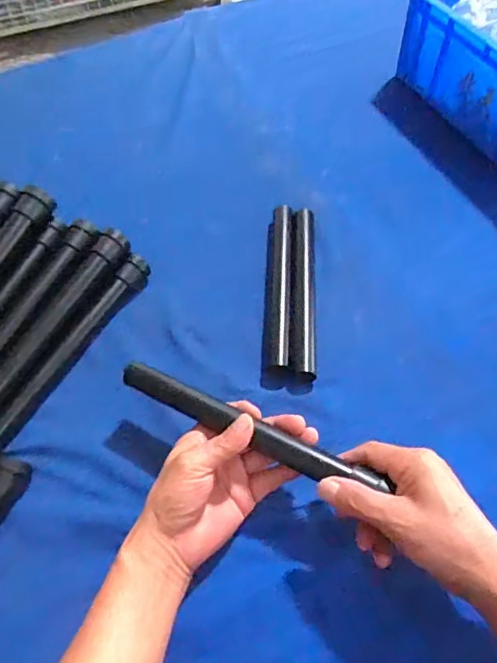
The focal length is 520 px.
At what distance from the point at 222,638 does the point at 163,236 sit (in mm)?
406

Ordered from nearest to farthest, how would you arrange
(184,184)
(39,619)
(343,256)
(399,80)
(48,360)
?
1. (39,619)
2. (48,360)
3. (343,256)
4. (184,184)
5. (399,80)

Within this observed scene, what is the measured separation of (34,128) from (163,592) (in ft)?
2.028

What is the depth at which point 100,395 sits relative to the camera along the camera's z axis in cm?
51.2

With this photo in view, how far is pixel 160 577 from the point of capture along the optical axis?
381 millimetres

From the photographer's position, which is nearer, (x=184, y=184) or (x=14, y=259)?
(x=14, y=259)

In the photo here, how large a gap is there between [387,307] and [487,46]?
1.121 feet

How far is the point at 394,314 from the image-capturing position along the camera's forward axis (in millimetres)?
539

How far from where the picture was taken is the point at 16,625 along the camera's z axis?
0.426 metres

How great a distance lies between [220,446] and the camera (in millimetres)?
408

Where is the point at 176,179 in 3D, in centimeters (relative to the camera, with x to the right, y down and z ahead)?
(-8.9, -18.9, 64.6)

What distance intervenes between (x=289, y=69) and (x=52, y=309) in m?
0.553

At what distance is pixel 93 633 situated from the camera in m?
0.351

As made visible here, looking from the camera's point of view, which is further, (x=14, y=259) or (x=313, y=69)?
(x=313, y=69)

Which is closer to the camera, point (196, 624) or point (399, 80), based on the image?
point (196, 624)

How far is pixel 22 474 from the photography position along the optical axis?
1.499 ft

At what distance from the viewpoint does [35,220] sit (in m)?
0.534

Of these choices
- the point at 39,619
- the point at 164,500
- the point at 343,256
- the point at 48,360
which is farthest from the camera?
the point at 343,256

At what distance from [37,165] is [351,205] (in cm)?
40.1

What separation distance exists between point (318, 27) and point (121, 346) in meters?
0.650

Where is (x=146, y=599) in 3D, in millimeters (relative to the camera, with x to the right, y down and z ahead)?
(-72, 190, 367)

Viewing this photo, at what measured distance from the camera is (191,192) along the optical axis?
638 millimetres

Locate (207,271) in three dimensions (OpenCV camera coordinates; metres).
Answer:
(-0.045, -0.067, 0.577)
